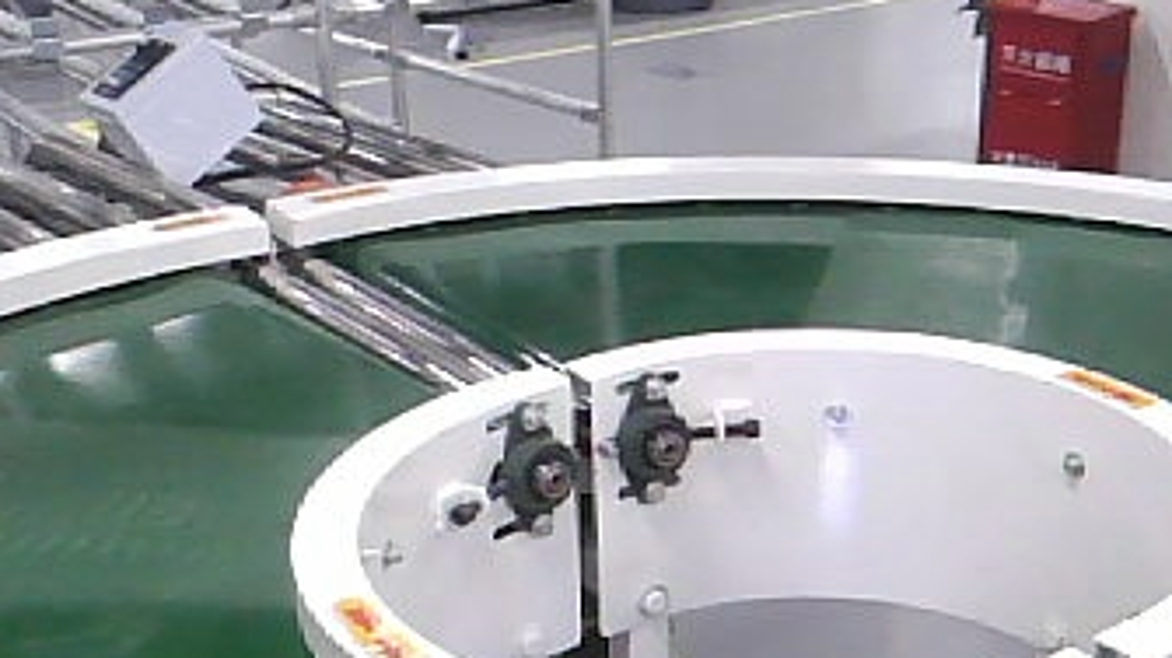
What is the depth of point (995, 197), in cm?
182.1
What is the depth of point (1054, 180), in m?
1.795
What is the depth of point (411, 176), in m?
1.788
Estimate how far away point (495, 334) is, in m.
1.535
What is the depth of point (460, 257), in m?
1.776
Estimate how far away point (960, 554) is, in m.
1.410
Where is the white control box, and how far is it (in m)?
(190, 99), 2.080 m
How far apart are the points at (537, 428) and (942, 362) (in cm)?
32.6
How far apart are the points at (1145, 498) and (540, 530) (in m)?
0.453
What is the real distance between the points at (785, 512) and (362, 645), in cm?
54.0
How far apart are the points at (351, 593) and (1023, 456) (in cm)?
56.8
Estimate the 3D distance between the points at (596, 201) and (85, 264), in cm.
52.7
